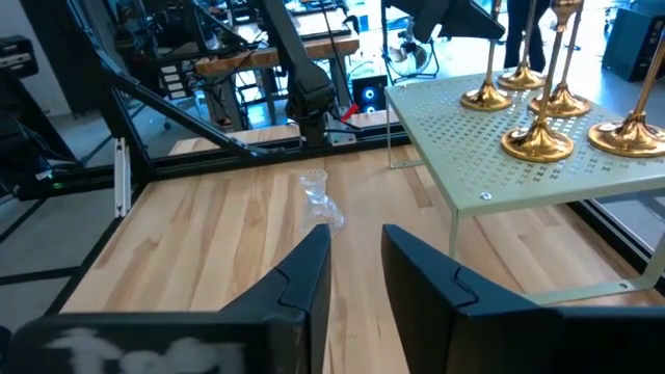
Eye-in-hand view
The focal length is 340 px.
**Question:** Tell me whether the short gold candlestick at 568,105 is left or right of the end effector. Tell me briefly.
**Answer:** Right, I think.

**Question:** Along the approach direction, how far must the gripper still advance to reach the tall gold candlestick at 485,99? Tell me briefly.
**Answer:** 36.8 centimeters forward.

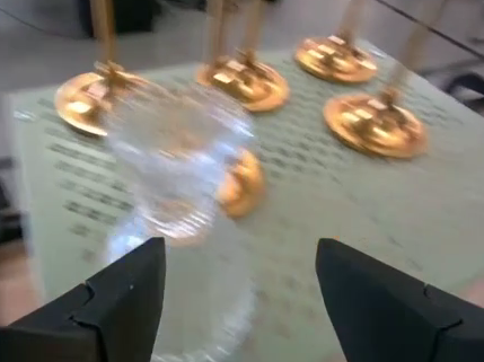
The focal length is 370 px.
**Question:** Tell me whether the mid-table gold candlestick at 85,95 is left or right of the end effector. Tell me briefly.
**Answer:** Left, I think.

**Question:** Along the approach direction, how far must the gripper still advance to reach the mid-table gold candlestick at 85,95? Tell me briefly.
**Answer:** 14.3 centimeters forward.

